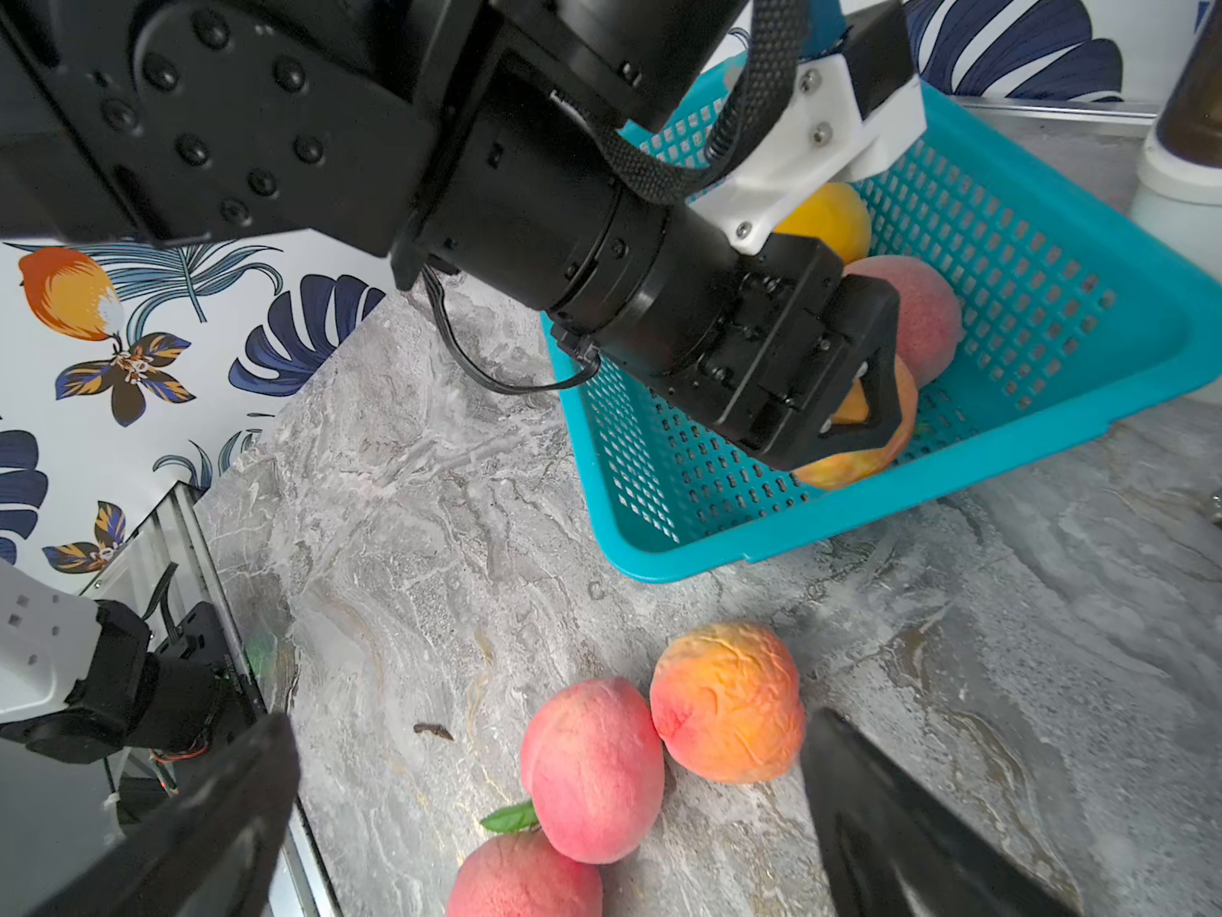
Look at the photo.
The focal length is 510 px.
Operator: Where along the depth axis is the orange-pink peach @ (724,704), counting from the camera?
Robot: Estimated at 9.2 inches.
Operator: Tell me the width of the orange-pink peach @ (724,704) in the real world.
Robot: My estimate is 2.7 inches.
